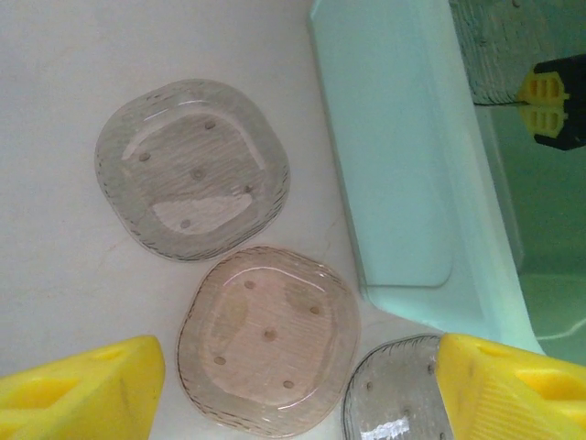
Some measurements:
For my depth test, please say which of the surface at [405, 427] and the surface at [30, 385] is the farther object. The surface at [405, 427]
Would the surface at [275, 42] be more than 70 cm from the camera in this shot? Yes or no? No
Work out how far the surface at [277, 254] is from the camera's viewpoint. 31.9 cm
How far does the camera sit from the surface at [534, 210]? 37.1 cm
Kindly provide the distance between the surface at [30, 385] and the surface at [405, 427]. 33.7 cm
